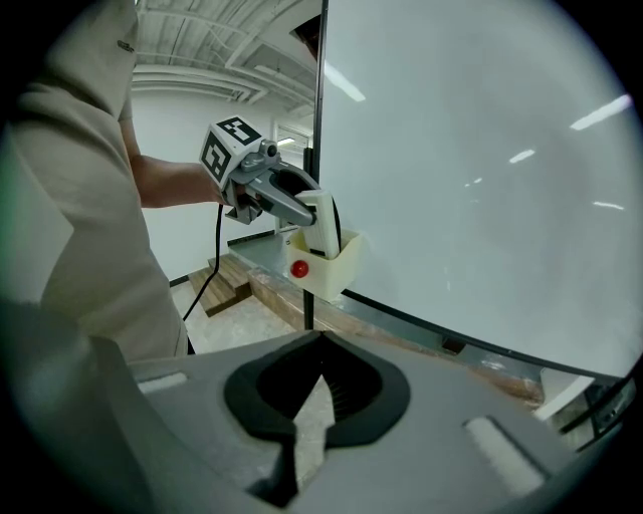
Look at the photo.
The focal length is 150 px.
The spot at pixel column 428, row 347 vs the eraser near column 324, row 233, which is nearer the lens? the eraser near column 324, row 233
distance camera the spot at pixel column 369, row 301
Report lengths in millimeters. 319 millimeters
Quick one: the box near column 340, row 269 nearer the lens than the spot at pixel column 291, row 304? yes
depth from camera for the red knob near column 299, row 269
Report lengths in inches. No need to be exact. 10 inches
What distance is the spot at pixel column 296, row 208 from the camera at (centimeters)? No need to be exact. 19 centimeters
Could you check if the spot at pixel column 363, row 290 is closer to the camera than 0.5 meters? yes
